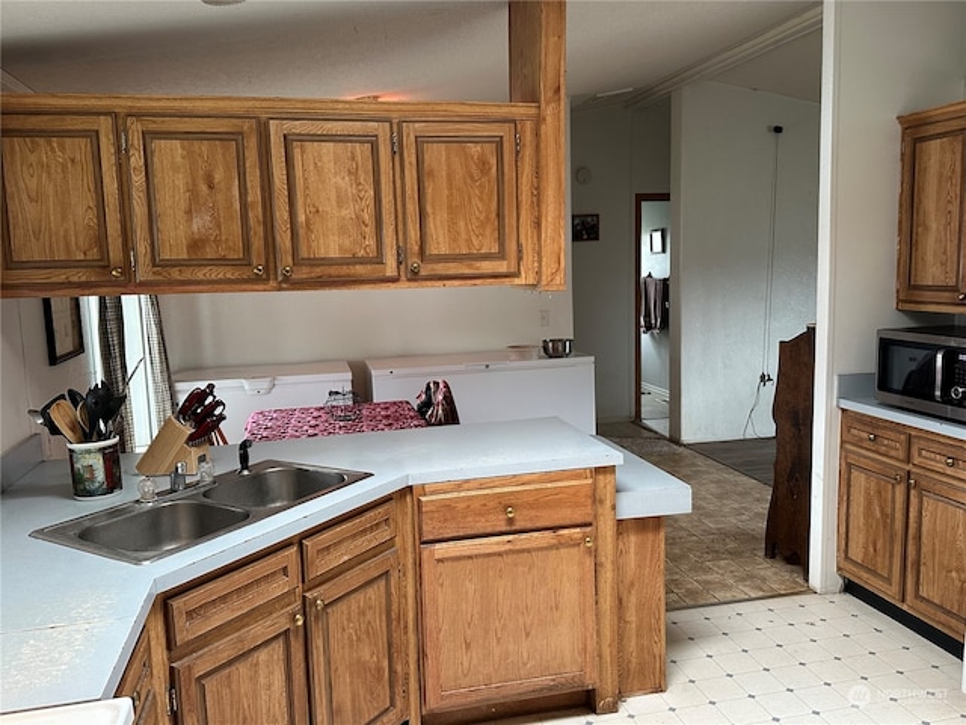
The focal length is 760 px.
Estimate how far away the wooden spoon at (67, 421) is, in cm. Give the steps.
Opposite edges: (55, 402), (83, 441)
Physical size across the view ≈ 13.9 cm
Size in the image = √((83 - 55)² + (441 - 402)²) = 48 px
Distance = focal length · physical size / size in the image = 760 · 13.9 / 48 = 220.1 cm
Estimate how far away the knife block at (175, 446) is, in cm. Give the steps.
Opposite edges: (179, 420), (141, 476)
Physical size across the view ≈ 19.4 cm
Size in the image = √((179 - 141)² + (476 - 420)²) = 68 px
Distance = focal length · physical size / size in the image = 760 · 19.4 / 68 = 216.8 cm
